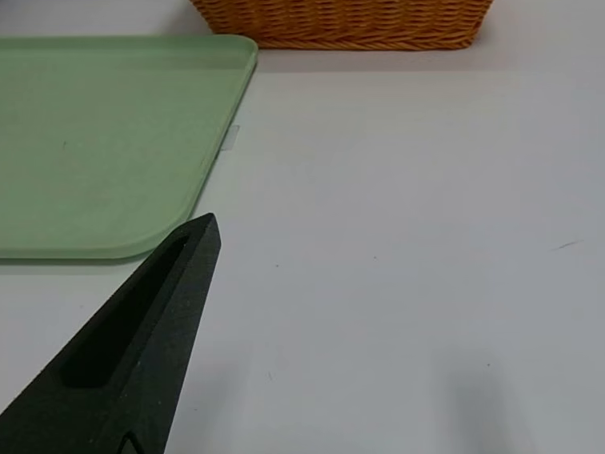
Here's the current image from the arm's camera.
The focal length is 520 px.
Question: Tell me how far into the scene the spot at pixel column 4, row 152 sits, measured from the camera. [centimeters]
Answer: 36.2 cm

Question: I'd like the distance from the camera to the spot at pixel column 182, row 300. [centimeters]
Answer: 10.4 cm

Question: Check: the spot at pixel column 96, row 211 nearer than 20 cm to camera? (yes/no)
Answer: no

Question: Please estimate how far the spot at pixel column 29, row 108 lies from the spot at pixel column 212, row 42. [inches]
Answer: 6.0 in

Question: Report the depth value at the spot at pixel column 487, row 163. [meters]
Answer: 0.313 m

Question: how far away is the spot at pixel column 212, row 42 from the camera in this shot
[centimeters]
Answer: 46.7 cm

